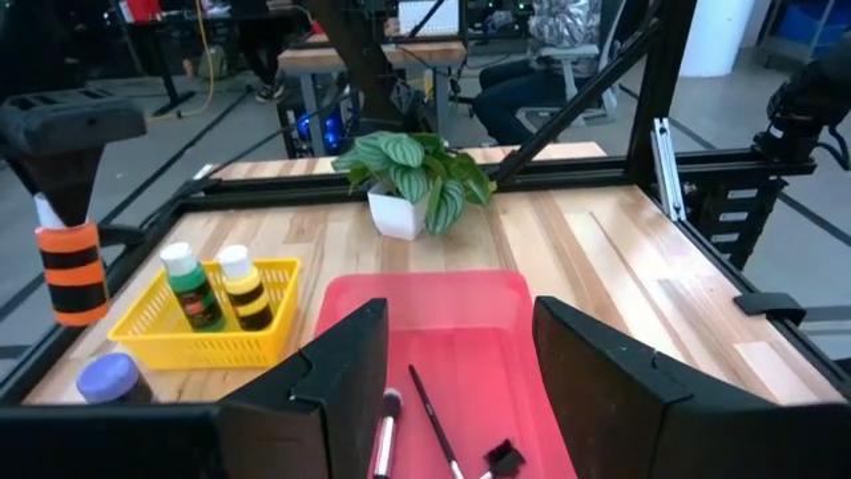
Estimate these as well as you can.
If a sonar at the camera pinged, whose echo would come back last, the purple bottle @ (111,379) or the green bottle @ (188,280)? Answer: the green bottle
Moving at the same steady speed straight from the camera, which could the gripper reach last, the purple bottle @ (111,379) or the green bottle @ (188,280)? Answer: the green bottle
